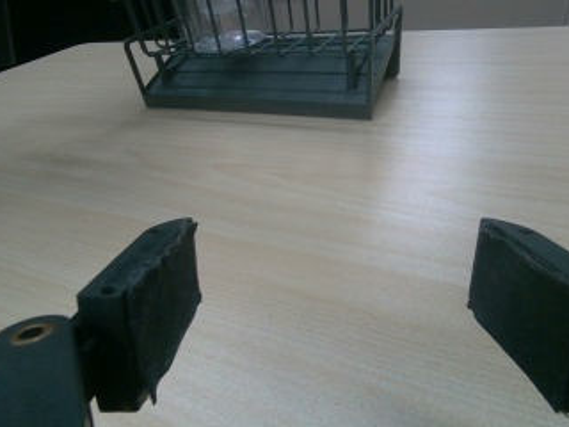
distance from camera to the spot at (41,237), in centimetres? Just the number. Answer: 23
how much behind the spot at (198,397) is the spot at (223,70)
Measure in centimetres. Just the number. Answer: 22
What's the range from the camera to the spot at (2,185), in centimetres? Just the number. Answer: 29
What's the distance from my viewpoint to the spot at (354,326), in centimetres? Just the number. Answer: 15
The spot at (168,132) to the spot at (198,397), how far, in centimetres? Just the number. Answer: 24
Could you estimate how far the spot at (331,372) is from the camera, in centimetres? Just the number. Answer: 14
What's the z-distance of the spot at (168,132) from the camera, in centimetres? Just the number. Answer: 33
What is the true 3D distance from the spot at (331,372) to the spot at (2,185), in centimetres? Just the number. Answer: 28
